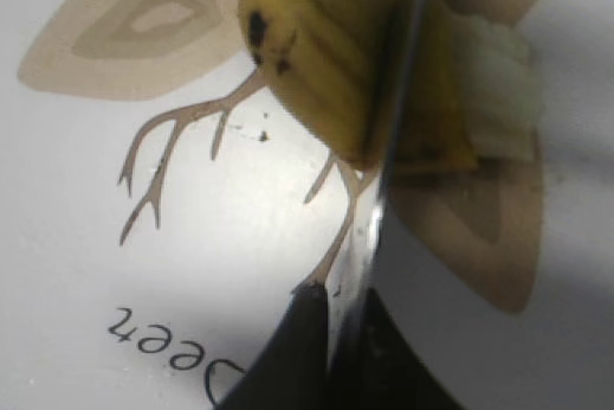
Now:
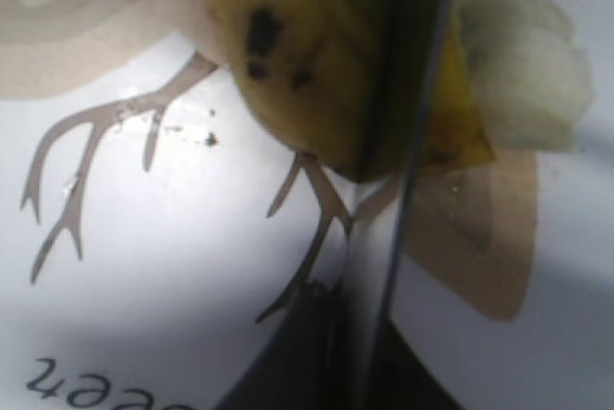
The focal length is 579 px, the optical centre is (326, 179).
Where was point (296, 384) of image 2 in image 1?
on the gripper
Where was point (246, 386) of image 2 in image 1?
on the gripper
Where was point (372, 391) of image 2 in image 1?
on the gripper
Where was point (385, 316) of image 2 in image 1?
on the gripper
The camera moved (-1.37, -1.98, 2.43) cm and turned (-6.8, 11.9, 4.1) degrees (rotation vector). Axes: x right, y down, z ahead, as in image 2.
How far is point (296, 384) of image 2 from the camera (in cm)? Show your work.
Same point in image 1: it moves with the camera, so can't triangulate
Depth by eye ≈ 8.2 cm
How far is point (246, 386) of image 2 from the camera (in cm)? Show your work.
Same point in image 1: it moves with the camera, so can't triangulate
Depth by eye ≈ 8.2 cm
